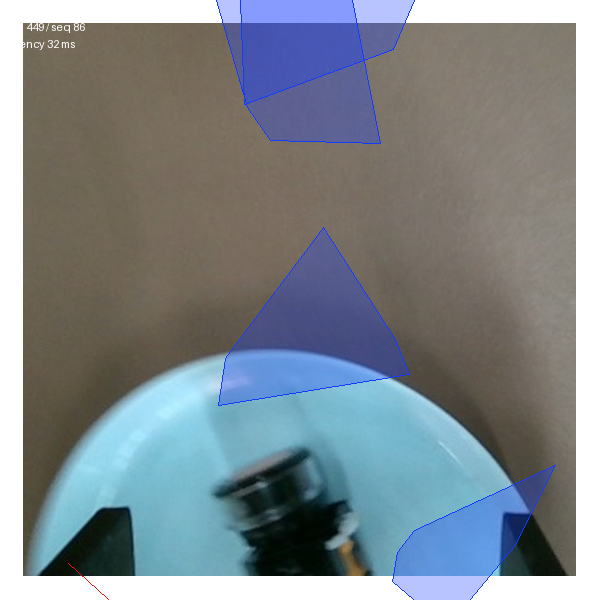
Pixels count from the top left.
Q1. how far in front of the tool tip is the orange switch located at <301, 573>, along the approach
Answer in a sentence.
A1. The along-axis distance from the fingertips to the orange switch located at <301, 573> works out to 2.6 cm.

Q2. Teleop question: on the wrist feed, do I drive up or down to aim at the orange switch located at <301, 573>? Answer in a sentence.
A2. As shown by the wrist cam, the gripper reaches the orange switch located at <301, 573> in aim by moving down.

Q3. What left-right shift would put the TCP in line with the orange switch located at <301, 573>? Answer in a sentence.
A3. The left/right gap between the gripper fingers and the orange switch located at <301, 573> measures 0.8 cm left.

